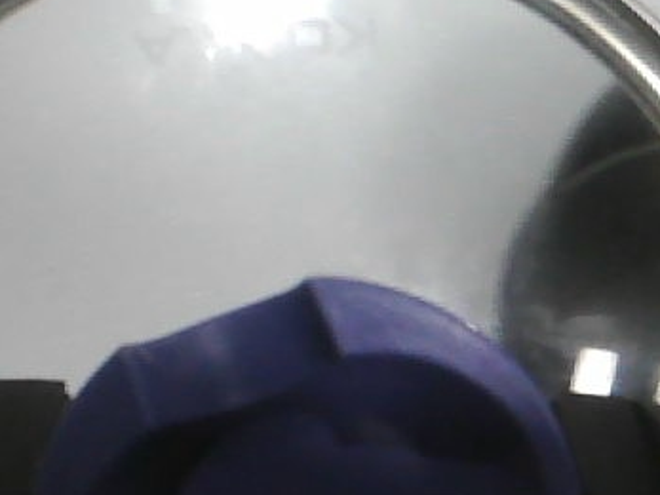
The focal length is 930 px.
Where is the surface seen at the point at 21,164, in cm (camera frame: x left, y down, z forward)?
(11.3, -3.0, 34.0)

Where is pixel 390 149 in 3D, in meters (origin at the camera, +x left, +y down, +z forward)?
(-0.023, -0.036, 0.345)

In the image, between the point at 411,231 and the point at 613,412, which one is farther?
the point at 411,231

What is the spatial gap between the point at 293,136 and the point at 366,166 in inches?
1.15

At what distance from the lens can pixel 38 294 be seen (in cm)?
33.1

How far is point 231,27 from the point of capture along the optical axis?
353 mm

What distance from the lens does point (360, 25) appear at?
1.163ft

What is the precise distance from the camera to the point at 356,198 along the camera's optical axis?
1.119ft

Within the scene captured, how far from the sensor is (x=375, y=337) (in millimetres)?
86

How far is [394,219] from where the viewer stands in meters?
0.340

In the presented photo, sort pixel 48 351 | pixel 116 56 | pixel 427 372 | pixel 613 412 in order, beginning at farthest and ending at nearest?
pixel 116 56, pixel 48 351, pixel 613 412, pixel 427 372

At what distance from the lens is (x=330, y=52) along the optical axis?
0.352m

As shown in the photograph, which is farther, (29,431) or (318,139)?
(318,139)

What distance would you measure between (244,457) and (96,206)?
263 mm

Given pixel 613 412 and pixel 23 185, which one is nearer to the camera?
pixel 613 412

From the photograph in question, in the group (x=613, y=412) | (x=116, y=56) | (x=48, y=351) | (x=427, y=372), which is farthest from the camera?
(x=116, y=56)

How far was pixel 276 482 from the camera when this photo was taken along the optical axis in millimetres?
90

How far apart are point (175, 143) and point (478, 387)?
0.889ft

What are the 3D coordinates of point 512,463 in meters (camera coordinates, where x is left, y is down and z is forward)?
(-0.018, 0.021, 0.091)

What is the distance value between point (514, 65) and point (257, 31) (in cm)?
9.8

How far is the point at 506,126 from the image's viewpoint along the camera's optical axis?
0.348 m

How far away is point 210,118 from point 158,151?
0.89 inches

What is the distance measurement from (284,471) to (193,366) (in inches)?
0.53
